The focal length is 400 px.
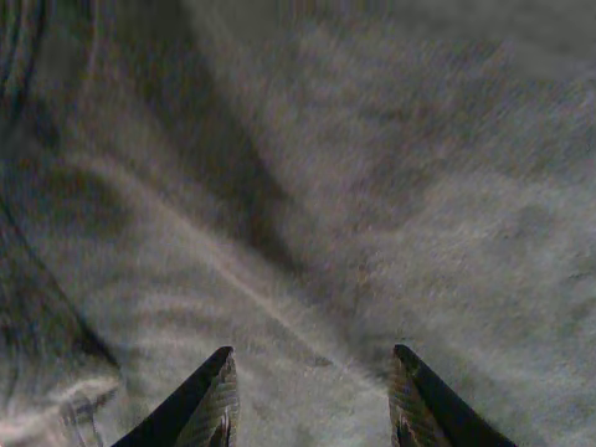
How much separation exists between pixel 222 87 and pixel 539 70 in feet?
0.293

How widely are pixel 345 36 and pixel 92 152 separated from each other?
0.078m

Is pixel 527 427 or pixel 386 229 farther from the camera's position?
pixel 527 427

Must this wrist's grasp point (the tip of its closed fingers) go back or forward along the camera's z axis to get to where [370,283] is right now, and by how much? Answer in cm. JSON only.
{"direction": "forward", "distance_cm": 3.9}

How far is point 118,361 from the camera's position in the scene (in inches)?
5.72

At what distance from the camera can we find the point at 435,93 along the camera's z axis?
112 millimetres

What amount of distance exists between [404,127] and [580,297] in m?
0.092

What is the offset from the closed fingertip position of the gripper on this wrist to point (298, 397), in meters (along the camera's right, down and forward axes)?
(-0.003, 0.032, 0.058)

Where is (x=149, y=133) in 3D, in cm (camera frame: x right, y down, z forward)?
(-4.1, -2.5, 11.5)

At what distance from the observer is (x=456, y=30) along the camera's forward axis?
107mm

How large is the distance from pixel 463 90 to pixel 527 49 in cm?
2.0

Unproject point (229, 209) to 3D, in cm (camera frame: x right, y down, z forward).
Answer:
(-2.1, -0.4, 12.3)

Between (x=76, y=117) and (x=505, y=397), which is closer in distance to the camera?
(x=76, y=117)

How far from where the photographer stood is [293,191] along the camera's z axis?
122mm

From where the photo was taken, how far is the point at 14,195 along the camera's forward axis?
0.406 feet

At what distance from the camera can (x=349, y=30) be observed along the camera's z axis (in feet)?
0.346

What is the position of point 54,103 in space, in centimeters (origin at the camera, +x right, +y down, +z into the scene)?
(-6.7, -3.3, 11.3)

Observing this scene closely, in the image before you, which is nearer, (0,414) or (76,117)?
(76,117)

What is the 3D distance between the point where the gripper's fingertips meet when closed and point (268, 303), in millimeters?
44

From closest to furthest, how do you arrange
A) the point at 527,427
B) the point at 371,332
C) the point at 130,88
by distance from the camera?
the point at 130,88 < the point at 371,332 < the point at 527,427

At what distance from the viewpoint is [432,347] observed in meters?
0.146

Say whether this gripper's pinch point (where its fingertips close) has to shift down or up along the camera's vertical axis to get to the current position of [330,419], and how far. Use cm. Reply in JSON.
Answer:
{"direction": "down", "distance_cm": 4.4}

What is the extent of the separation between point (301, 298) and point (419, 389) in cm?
6.9

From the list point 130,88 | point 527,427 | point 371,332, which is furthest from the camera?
point 527,427

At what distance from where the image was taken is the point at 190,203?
0.123 metres

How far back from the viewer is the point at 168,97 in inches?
4.39

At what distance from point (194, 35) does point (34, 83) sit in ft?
0.152
